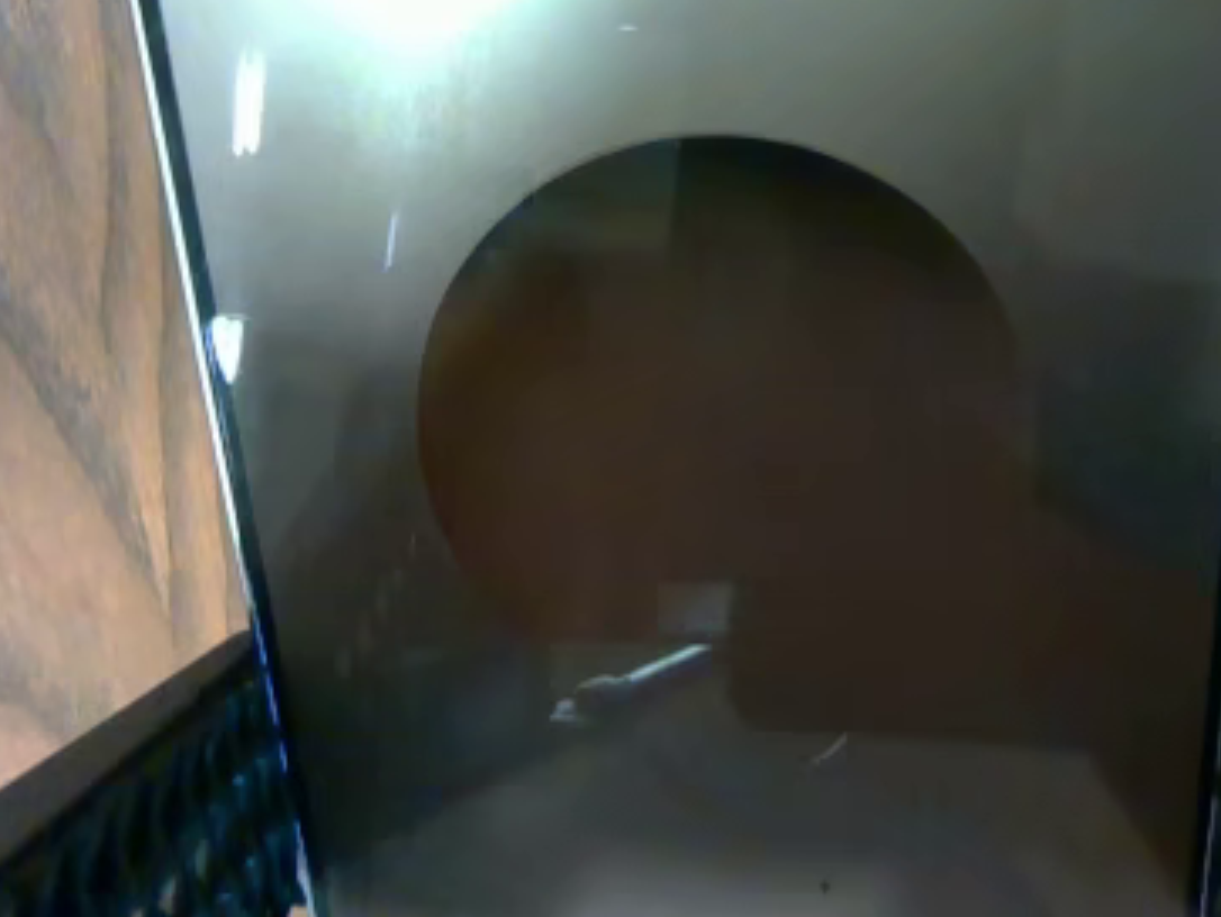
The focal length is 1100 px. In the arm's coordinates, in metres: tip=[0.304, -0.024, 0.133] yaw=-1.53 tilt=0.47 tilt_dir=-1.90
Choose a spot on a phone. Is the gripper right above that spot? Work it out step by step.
Phone: at (716, 28)
Spot straight below the gripper: (764, 702)
Offset right in the picture: about 0.002 m
Offset up in the picture: about 0.056 m
Picture right, in the arm's axes = (cos(yaw), sin(yaw)) = (cos(-1.53), sin(-1.53)) = (0.041, -0.999)
Picture up, in the arm's axes = (-sin(yaw), cos(yaw)) = (0.999, 0.041)
Move = offset right * picture right + offset up * picture up = 0.002 * (0.041, -0.999) + 0.056 * (0.999, 0.041) = (0.056, 0.000) m
Goal = tip + move = (0.304, -0.024) + (0.056, 0.000) = (0.360, -0.024) m
Length of the move = sqrt(0.056^2 + 0.000^2) = 0.056 m
Lined up (within 0.02 m)? 0.056 >= 0.02, so no
